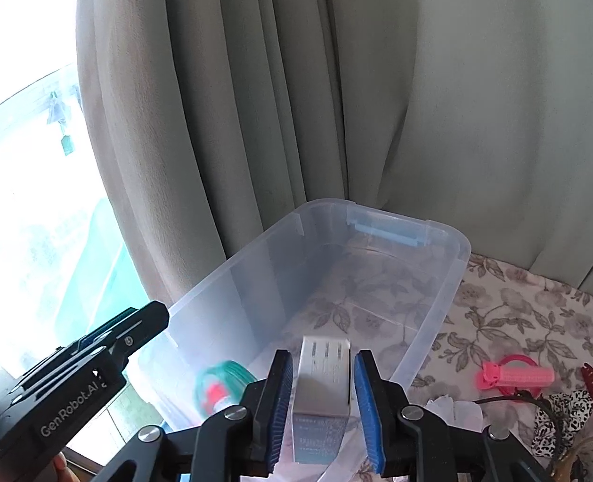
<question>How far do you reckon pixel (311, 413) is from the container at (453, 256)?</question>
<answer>Best guess: 0.225 meters.</answer>
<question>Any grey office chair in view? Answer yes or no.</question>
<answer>No.</answer>
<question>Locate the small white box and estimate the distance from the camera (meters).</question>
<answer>(324, 390), 0.106 meters</answer>
